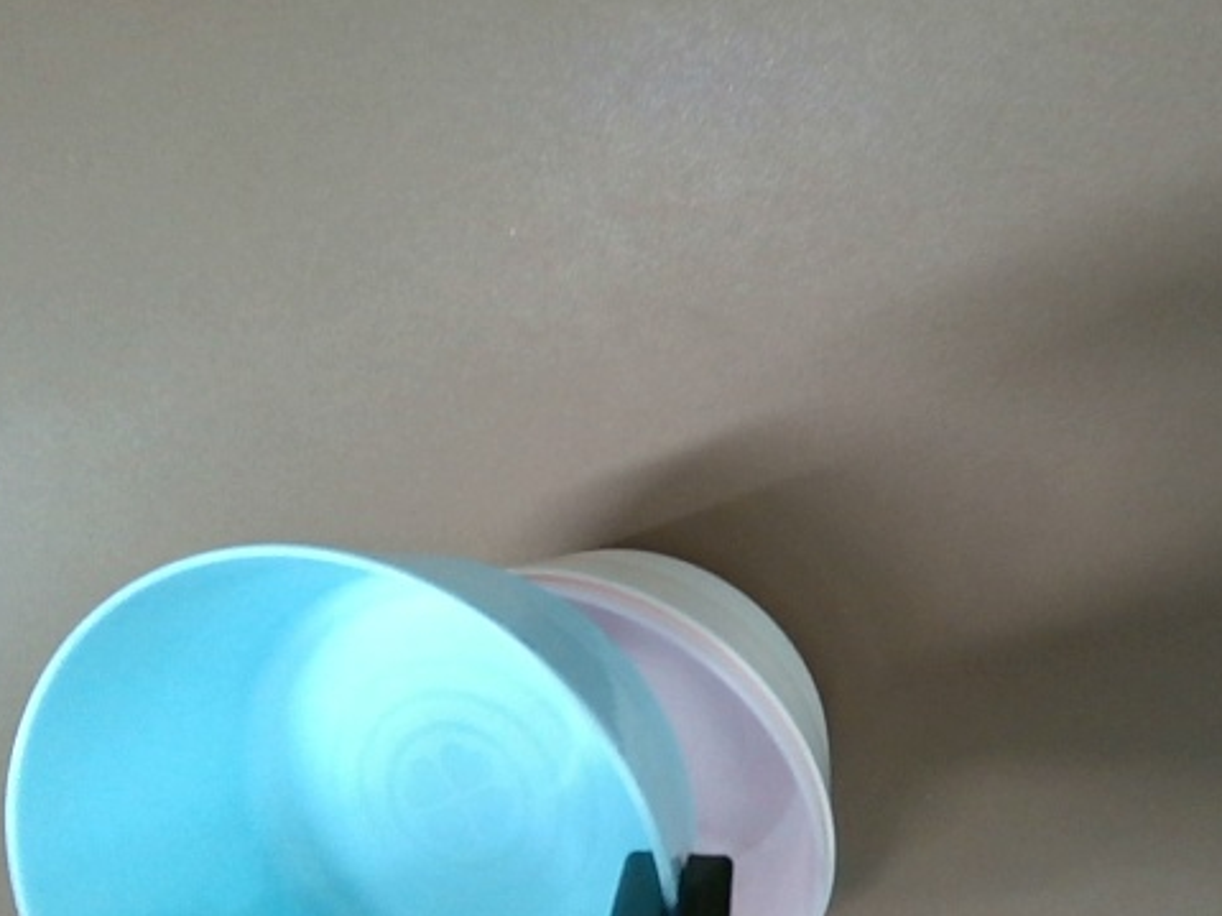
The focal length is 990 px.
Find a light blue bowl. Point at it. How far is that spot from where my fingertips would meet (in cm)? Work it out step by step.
Where the fingertips would meet: at (683, 914), depth ≈ 16.4 cm
Light blue bowl: at (315, 779), depth ≈ 19.4 cm
Forward = object depth - fingertip depth = 19.4 - 16.4 = 3.0 cm
Right of the fingertips ≈ -7.5 cm
Down from the fingertips ≈ -1.6 cm
Distance = √(forward² + right² + down²) = √(3.0² + (-7.5)² + (-1.6)²) = 8.2 cm
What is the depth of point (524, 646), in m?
0.140
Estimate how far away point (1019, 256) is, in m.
0.201
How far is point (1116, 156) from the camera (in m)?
0.191
